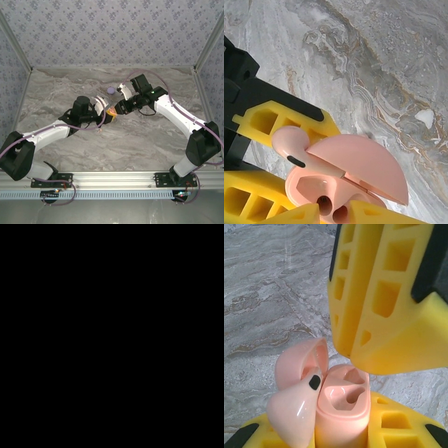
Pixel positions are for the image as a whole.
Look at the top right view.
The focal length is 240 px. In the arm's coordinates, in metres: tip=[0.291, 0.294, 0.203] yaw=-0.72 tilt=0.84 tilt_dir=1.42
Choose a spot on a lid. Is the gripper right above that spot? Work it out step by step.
Lid: at (366, 169)
Where the gripper would land: (345, 209)
Error right in the image ≈ 0.015 m
Error up in the image ≈ 0.017 m
Image right, in the arm's axes = (cos(yaw), sin(yaw)) = (cos(-0.72), sin(-0.72)) = (0.752, -0.659)
Image up, in the arm's axes = (-sin(yaw), cos(yaw)) = (0.659, 0.752)
Move = error right · image right + error up · image up = 0.015 · (0.752, -0.659) + 0.017 · (0.659, 0.752) = (0.022, 0.003) m
Target = tip + move = (0.291, 0.294) + (0.022, 0.003) = (0.313, 0.297) m
Length of the move = √(0.022² + 0.003²) = 0.022 m
Lined up (within 0.02 m)? 0.022 ≥ 0.02, so no
